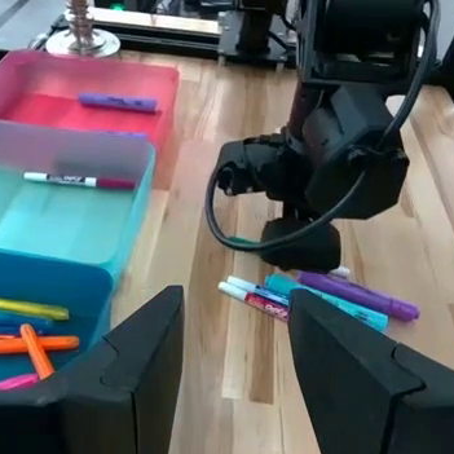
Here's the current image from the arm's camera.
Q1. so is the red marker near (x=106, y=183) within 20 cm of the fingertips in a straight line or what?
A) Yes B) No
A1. B

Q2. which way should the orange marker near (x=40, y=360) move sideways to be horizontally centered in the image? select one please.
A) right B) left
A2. A

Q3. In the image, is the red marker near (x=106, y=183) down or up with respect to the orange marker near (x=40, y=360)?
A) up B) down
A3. A

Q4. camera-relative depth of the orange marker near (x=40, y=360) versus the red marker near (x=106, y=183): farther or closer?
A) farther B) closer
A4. B

